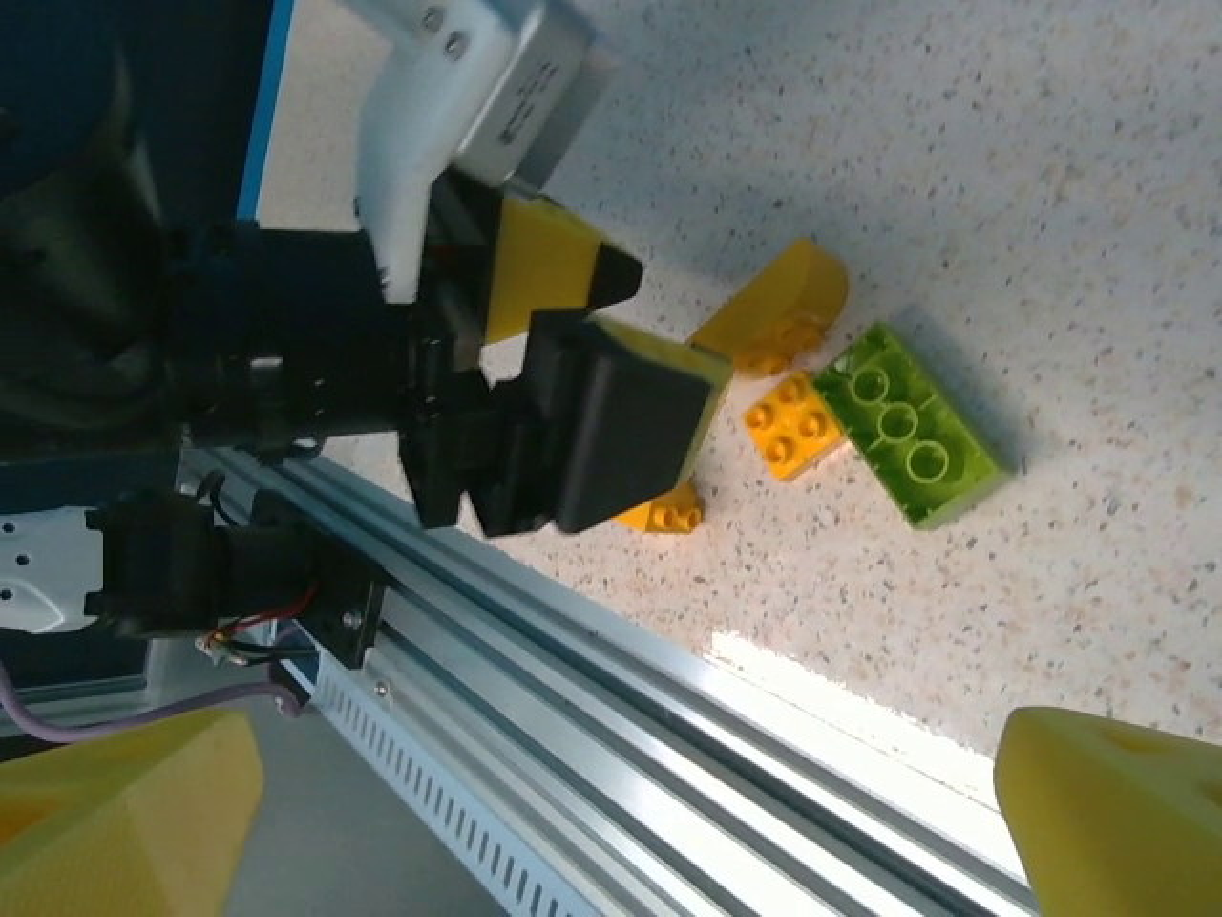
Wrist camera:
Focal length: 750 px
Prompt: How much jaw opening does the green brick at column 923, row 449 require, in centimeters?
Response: 3.1 cm

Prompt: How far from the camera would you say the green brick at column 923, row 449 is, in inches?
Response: 9.3 in

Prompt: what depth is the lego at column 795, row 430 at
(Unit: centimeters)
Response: 27.8 cm

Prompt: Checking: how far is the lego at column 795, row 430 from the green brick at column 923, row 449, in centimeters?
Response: 5.2 cm

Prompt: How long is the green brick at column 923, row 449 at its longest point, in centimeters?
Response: 6.5 cm

